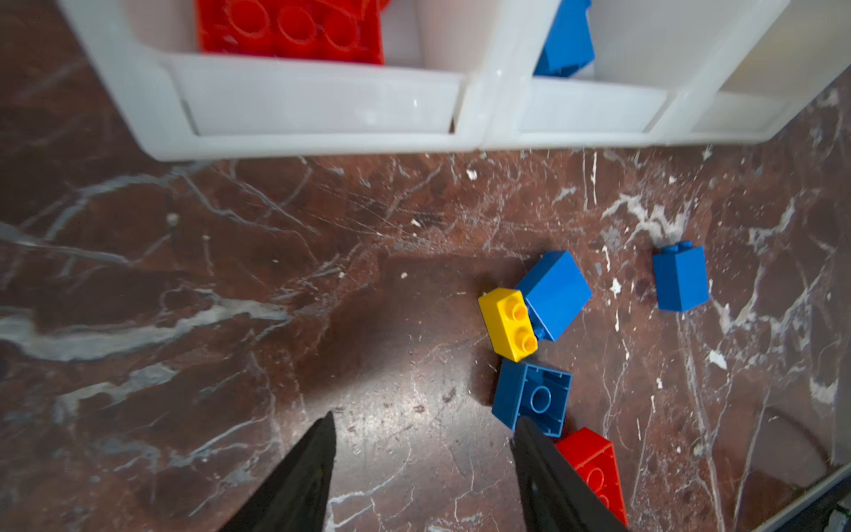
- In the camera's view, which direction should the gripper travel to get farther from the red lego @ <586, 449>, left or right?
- left
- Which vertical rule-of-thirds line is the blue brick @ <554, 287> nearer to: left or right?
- right
